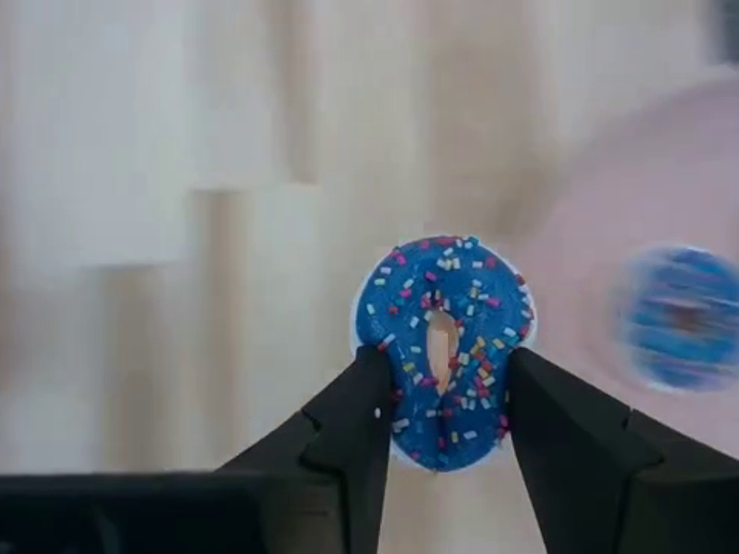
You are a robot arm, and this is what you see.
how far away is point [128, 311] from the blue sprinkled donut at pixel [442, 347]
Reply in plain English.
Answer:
approx 13.7 centimetres
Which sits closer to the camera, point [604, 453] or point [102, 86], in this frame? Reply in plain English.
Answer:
It looks like point [604, 453] is nearer.
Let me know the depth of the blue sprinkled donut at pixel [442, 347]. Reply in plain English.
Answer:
Around 10.6 centimetres.
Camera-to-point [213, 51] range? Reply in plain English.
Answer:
20.1 centimetres from the camera.
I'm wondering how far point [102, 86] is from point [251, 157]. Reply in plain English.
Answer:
It's about 6.6 centimetres.
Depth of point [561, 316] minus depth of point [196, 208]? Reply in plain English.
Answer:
Looks like -2.7 centimetres.
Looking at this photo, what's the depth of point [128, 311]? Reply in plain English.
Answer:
Approximately 19.4 centimetres.
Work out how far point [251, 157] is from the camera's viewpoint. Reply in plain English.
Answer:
I'd say 19.6 centimetres.
